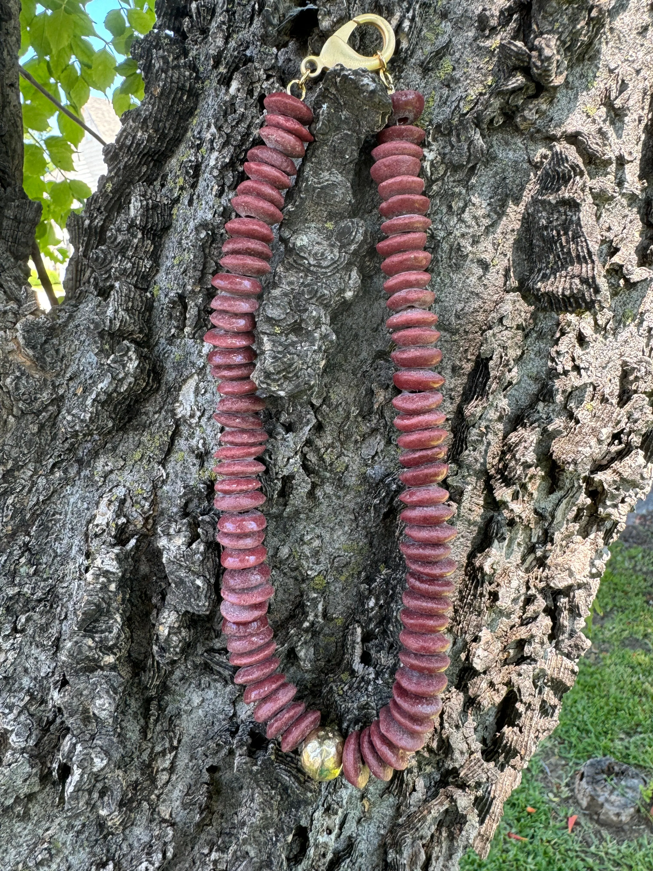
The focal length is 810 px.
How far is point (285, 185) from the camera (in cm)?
24.5
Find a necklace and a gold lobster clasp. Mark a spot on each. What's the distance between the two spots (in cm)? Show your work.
Necklace: at (414, 433), depth ≈ 24.0 cm
Gold lobster clasp: at (347, 52), depth ≈ 23.7 cm
Difference across the image ≈ 11.3 cm
Depth difference = 24.0 - 23.7 = 0.3 cm
Straight-line distance = sqrt(difference across the image^2 + depth difference^2) = sqrt(11.3^2 + 0.3^2) = 11.3 cm
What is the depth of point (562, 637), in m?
0.27
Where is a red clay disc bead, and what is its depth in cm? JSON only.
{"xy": [354, 761], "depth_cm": 24.6}
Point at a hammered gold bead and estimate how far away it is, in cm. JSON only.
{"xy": [322, 753], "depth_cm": 24.5}
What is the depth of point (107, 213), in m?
0.28
